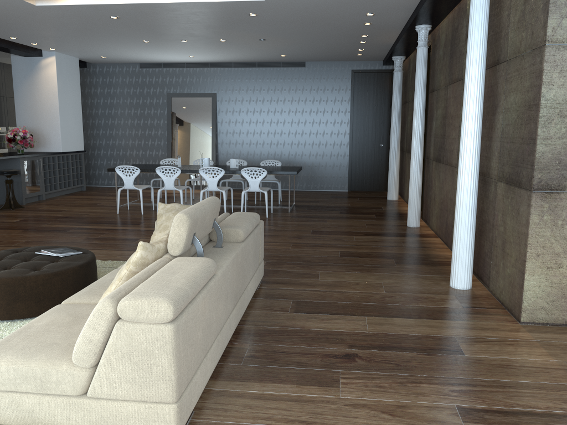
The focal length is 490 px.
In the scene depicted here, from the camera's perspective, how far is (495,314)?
12.7 feet

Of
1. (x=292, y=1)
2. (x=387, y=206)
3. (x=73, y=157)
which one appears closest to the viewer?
(x=292, y=1)

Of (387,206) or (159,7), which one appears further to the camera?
(387,206)

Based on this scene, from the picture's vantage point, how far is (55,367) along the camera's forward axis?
7.22 feet

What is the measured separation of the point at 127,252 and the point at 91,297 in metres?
2.78

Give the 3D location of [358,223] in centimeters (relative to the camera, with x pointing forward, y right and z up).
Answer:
(766, 117, -17)

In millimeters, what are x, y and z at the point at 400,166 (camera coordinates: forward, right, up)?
(11038, 2620, 1027)

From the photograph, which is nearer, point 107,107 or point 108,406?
point 108,406

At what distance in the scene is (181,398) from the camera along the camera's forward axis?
2.24m

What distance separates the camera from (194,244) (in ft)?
9.84

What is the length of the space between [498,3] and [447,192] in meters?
2.45

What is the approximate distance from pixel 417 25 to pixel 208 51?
4652mm

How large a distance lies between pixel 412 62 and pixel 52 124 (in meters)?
7.50

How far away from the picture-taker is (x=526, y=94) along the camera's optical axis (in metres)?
3.66

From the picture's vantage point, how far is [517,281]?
12.3ft

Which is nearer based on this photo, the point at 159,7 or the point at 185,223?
the point at 185,223

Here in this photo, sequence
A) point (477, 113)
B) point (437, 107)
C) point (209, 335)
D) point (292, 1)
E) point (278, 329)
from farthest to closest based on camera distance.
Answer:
point (437, 107) > point (292, 1) > point (477, 113) > point (278, 329) > point (209, 335)

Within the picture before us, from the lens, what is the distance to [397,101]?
32.6 feet

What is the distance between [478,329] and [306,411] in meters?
1.68

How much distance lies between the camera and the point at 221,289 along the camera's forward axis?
2943mm

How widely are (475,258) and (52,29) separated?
723cm

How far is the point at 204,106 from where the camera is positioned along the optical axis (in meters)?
11.7

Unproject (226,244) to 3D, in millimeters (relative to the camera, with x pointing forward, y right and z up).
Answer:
(3587, -415, -237)
